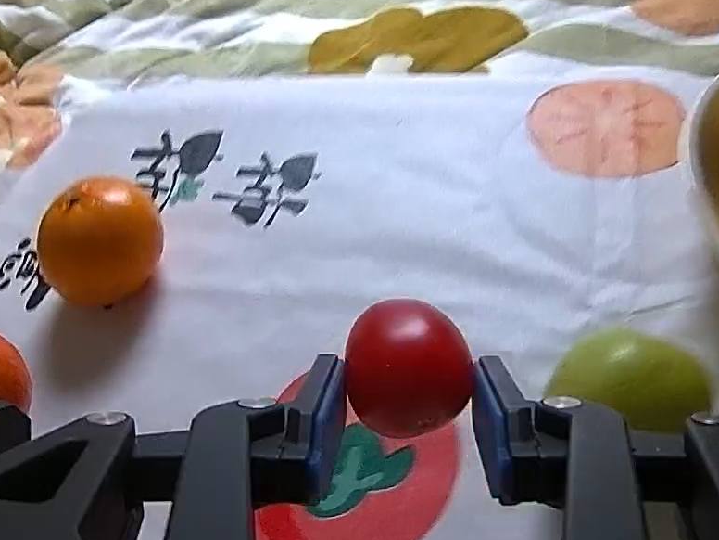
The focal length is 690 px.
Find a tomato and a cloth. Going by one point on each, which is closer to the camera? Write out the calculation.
Tomato: at (409, 367), depth: about 13.5 cm
Cloth: at (395, 233), depth: about 30.9 cm
Comparison: 13.5 < 30.9
Closer to the camera: tomato
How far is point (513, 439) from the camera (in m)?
0.102
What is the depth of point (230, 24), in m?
0.927
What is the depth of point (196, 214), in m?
0.340
